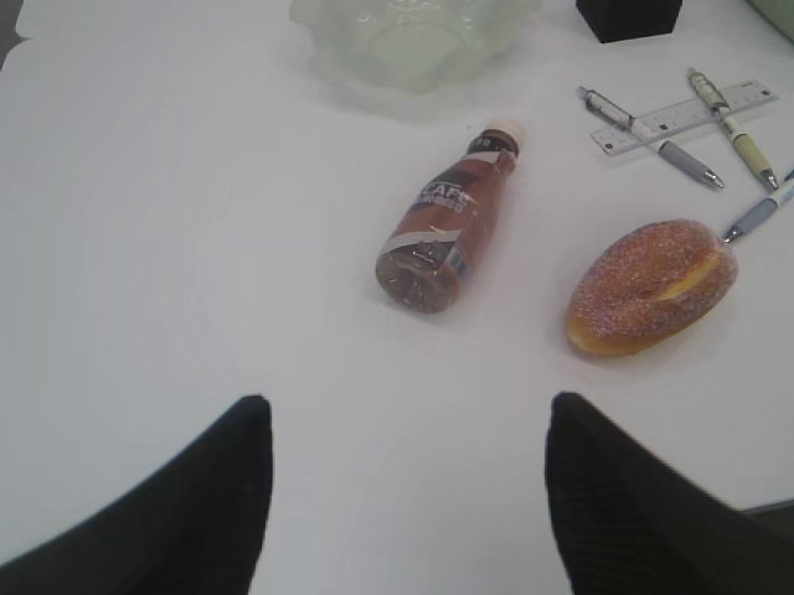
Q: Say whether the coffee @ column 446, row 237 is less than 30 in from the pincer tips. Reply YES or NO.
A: YES
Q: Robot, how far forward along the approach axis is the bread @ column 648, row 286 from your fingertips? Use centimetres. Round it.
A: approximately 22 cm
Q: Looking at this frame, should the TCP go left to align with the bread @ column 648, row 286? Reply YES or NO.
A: NO
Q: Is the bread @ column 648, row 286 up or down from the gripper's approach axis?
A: down
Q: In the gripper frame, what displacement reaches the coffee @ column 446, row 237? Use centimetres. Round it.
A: right by 3 cm, down by 4 cm, forward by 26 cm
